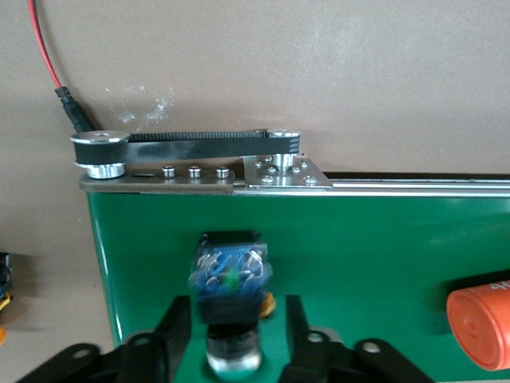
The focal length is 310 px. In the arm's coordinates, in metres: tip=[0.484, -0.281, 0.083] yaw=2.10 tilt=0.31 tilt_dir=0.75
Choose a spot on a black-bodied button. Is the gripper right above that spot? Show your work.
Black-bodied button: at (231, 274)
Where the gripper would land: (238, 311)
Gap right in the image ≈ -0.002 m
Gap up in the image ≈ 0.021 m
Image right, in the arm's axes = (cos(yaw), sin(yaw)) = (cos(2.10), sin(2.10)) = (-0.505, 0.863)
Image up, in the arm's axes = (-sin(yaw), cos(yaw)) = (-0.863, -0.505)
Move = gap right × image right + gap up × image up = -0.002 × (-0.505, 0.863) + 0.021 × (-0.863, -0.505) = (-0.017, -0.012) m
Goal = tip + move = (0.484, -0.281) + (-0.017, -0.012) = (0.467, -0.293) m
Distance to move = √((-0.017)² + (-0.012)²) = 0.021 m
Lined up (within 0.02 m)? 0.021 ≥ 0.02, so no
